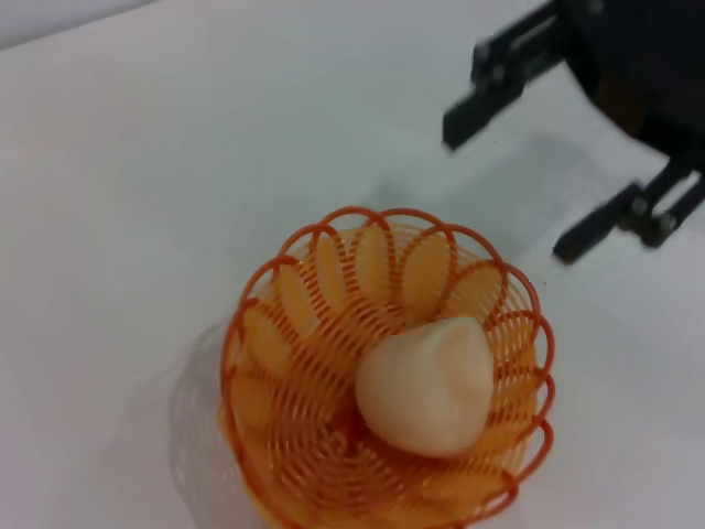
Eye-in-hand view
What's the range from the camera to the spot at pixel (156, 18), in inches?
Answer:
19.1 in
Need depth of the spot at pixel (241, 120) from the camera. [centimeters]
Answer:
43.3 cm
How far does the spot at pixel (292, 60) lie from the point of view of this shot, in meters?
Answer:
0.503 m
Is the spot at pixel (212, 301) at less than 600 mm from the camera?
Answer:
yes
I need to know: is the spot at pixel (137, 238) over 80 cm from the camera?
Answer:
no
